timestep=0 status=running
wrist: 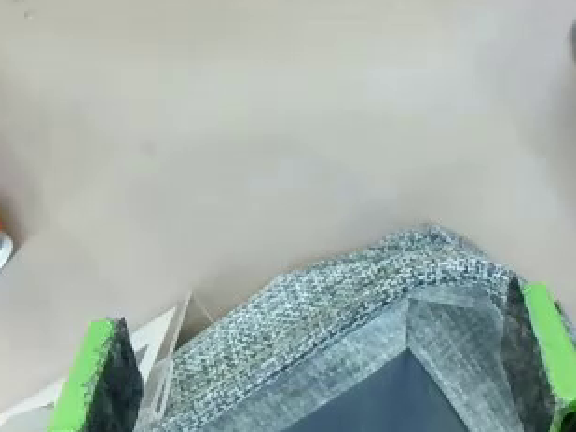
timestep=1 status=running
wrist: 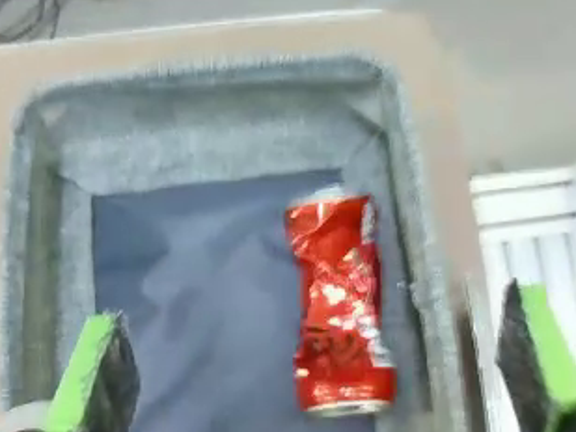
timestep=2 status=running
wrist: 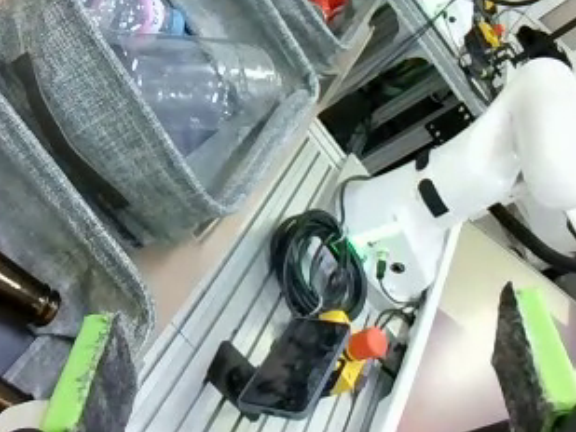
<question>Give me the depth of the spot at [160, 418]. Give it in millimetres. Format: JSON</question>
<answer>{"estimate_mm": 633}</answer>
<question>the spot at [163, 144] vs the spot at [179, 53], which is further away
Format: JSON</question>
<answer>{"estimate": "spot at [179, 53]"}</answer>
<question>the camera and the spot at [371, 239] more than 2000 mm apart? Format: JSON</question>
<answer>{"estimate": false}</answer>
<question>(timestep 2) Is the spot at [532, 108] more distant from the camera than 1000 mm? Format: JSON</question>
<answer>{"estimate": false}</answer>
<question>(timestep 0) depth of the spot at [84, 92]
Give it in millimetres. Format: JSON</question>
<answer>{"estimate_mm": 255}</answer>
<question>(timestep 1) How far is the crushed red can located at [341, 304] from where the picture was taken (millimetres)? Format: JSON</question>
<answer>{"estimate_mm": 365}</answer>
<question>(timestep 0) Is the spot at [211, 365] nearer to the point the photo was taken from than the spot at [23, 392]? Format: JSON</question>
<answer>{"estimate": true}</answer>
